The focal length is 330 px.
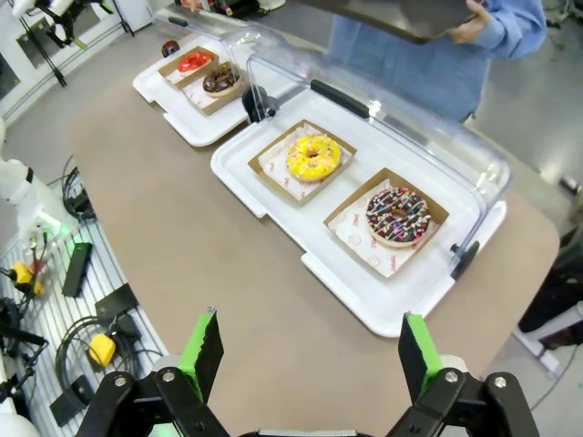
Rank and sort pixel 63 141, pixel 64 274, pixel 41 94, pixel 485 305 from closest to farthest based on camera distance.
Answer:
pixel 485 305, pixel 64 274, pixel 63 141, pixel 41 94

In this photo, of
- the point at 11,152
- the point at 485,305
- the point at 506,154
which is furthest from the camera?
the point at 11,152

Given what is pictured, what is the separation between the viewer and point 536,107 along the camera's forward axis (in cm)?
172.4

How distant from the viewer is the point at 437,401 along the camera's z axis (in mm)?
78

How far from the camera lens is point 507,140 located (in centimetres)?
162.9

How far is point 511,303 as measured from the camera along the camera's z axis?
0.403m

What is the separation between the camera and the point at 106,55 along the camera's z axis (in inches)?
119.68

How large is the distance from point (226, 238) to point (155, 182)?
223 mm

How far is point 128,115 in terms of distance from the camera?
774 millimetres

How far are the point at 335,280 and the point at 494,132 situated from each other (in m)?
1.798

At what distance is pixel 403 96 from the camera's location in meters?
0.375

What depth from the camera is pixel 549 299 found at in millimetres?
920

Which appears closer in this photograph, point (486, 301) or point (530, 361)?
point (486, 301)

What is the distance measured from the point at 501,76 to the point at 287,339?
2.466m

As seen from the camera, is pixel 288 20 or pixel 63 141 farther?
pixel 288 20

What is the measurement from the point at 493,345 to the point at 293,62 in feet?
1.615

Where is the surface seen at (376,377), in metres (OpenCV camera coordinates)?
(0.111, 0.197, 0.392)

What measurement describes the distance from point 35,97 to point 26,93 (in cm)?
13.8

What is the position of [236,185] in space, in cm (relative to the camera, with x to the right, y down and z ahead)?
(-9.5, -7.0, 55.0)

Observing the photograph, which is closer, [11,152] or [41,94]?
[11,152]

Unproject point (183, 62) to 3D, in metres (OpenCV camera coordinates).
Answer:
(-0.293, -0.444, 0.781)

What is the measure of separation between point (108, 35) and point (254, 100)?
13.425ft

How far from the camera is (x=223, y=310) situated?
473mm
